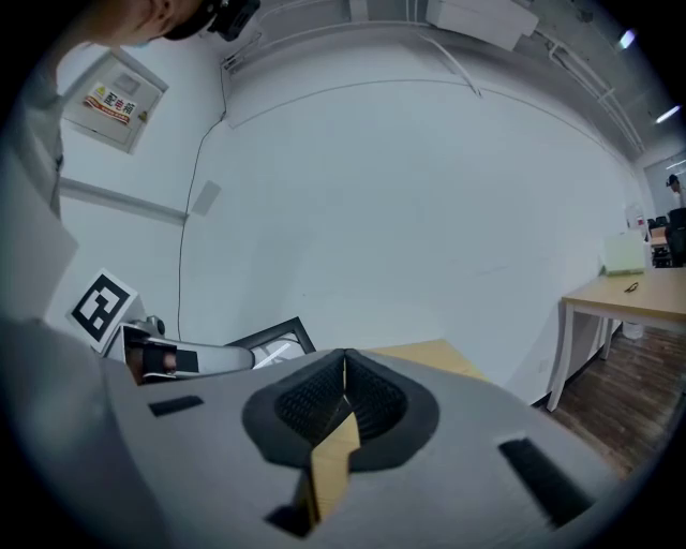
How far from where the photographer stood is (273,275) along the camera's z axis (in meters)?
0.668

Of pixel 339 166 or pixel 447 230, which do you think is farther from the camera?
pixel 339 166

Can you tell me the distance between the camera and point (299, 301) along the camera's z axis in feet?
2.124

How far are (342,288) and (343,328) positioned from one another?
0.519 feet

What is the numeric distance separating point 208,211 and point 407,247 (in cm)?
107.9

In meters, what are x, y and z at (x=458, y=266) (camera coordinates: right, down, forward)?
(0.439, -0.017, 0.556)

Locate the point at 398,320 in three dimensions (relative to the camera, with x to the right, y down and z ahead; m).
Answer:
(0.201, 0.188, 0.587)

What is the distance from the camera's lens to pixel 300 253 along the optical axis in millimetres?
651

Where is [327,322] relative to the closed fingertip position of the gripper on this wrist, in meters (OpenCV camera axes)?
(-0.065, 0.152, 0.521)

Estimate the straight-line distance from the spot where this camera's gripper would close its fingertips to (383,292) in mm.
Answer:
515

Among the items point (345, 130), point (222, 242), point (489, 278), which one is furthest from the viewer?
point (222, 242)

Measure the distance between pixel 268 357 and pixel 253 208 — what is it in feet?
2.478

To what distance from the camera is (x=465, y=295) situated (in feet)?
1.799

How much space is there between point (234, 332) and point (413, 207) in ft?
3.312

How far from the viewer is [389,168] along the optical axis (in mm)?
603

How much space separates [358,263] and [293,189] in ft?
1.464

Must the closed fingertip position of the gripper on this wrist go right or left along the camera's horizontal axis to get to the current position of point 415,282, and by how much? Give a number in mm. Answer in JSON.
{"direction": "right", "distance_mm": 271}

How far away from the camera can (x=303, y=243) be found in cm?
65.0

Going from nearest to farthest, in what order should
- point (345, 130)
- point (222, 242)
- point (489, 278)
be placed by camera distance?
1. point (489, 278)
2. point (345, 130)
3. point (222, 242)

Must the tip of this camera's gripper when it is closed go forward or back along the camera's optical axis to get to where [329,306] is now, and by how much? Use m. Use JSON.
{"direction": "forward", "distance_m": 0.522}

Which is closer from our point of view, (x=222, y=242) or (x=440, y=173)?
(x=440, y=173)

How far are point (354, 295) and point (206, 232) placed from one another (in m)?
0.895

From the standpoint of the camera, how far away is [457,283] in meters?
0.555

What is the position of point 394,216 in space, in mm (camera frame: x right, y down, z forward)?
(193, -214, 598)

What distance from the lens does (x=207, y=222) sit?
74.5cm

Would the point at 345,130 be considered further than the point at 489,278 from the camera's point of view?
Yes

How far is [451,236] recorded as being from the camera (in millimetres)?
562
